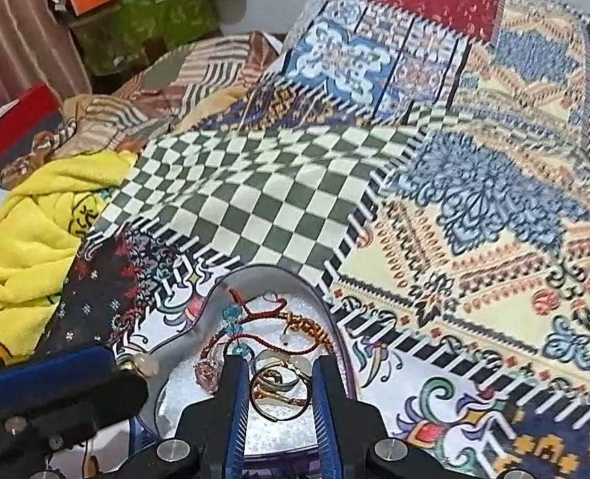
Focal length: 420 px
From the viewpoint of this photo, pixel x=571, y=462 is 13.8 cm away.
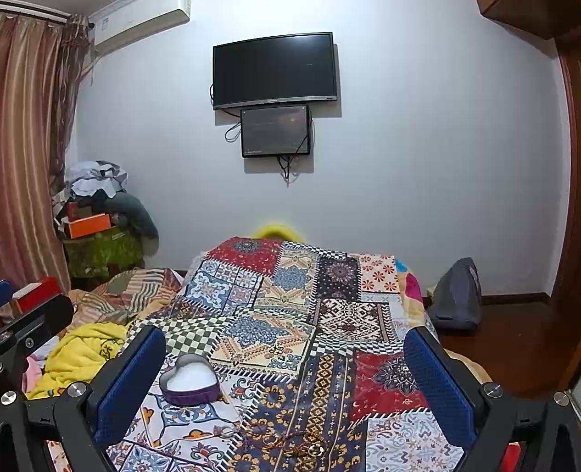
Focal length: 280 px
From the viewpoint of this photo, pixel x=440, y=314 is 141.1 cm away.
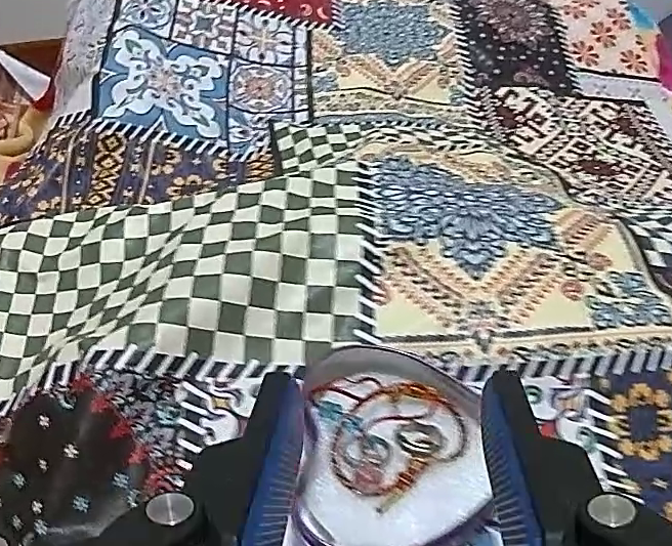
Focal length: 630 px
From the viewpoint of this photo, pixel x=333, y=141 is 52.5 cm away.
